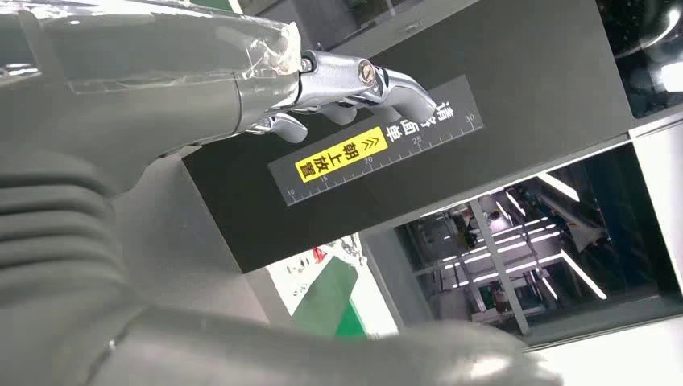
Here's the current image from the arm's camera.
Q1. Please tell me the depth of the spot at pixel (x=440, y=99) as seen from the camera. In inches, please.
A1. Roughly 11.6 inches

